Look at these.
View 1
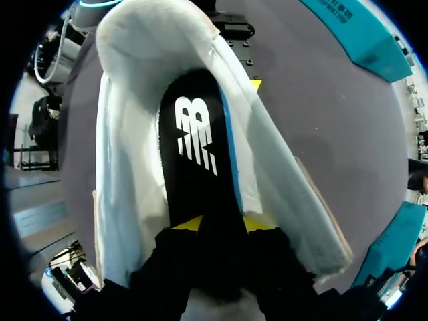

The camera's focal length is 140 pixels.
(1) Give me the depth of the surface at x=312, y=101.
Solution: 133 mm.
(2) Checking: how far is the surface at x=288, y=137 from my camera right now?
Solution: 135 mm.
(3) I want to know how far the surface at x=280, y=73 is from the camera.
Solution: 132 mm.
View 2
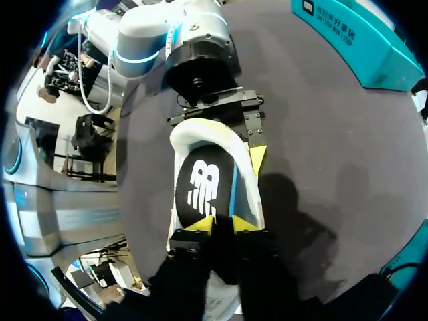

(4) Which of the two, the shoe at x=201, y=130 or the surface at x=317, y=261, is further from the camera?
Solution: The surface at x=317, y=261.
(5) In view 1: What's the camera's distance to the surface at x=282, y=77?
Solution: 132 mm.
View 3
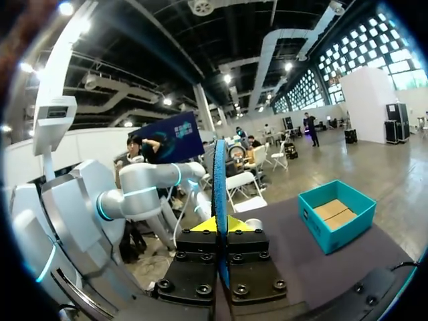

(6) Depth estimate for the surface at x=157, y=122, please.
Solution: 1759 mm.
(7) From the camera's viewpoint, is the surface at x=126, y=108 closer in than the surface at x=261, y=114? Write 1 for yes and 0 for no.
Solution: 1
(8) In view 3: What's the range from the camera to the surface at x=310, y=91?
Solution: 5871 mm.
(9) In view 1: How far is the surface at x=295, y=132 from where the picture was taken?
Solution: 135 mm.
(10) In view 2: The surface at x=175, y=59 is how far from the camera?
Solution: 100 mm.
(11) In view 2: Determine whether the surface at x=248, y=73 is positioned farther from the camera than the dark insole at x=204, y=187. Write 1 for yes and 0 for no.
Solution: 1
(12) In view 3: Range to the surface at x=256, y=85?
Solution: 6266 mm.
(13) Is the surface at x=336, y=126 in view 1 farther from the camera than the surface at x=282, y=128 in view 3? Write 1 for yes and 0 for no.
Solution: 0
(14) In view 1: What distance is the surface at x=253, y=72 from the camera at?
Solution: 88 mm.
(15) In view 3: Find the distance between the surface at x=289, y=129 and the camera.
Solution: 6527 mm.
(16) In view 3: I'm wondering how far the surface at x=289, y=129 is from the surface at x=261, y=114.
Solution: 1628 mm.
